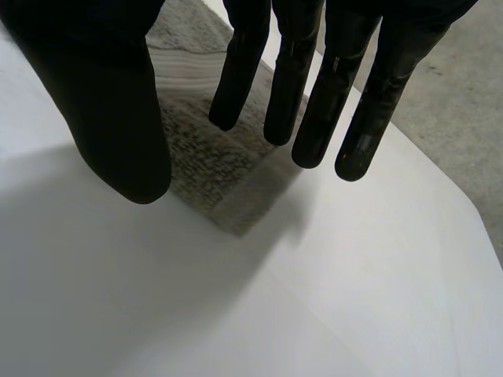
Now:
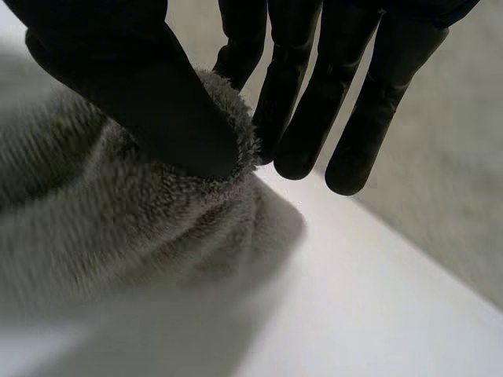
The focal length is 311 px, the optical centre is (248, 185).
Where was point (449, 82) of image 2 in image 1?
out of view
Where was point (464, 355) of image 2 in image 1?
[382, 164]
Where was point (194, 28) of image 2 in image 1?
out of view
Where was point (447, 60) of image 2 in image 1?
out of view
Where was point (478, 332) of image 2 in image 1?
[406, 164]
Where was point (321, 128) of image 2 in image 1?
moved
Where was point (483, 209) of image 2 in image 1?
[446, 67]
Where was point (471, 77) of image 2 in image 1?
out of view
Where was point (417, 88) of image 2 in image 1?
out of view
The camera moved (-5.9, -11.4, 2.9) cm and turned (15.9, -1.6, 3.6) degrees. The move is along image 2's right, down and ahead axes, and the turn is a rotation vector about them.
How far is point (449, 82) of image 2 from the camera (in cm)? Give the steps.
Match in image 1: out of view, so can't triangulate
Depth by eye ≈ 51.9 cm
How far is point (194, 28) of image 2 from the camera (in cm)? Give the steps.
Match in image 1: out of view, so can't triangulate
Depth by eye ≈ 72.3 cm
